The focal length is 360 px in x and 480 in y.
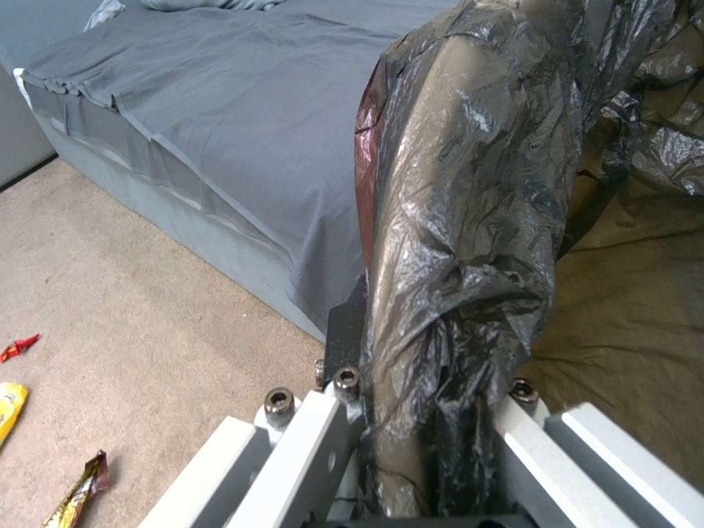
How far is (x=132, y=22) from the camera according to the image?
108.4 centimetres

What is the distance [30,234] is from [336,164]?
109.5 centimetres

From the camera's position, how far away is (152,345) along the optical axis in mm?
726

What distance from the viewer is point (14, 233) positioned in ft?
3.47

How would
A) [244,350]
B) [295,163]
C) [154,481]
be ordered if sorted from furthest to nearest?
[244,350], [154,481], [295,163]

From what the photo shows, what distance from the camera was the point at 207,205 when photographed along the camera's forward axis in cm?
60.1

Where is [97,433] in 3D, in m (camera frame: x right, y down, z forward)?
(-0.449, 0.218, 0.623)

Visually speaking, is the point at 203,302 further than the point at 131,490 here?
Yes

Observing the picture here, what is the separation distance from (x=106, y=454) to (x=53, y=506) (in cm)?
10.6

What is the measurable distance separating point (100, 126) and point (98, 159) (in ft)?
0.75

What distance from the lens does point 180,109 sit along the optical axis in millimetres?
620

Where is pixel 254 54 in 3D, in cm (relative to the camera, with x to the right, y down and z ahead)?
(-19.9, -32.9, 72.5)

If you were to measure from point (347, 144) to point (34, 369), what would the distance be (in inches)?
29.76

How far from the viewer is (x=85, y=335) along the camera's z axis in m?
0.77

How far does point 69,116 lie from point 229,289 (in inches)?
19.62

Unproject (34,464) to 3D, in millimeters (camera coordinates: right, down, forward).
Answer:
(-544, 251, 605)

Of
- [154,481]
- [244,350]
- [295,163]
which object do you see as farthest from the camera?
[244,350]

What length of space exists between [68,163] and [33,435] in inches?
36.21

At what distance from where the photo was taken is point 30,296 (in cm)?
87.4

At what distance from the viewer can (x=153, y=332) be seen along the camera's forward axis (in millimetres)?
745

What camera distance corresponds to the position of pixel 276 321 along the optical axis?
715 millimetres

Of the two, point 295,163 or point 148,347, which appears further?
point 148,347
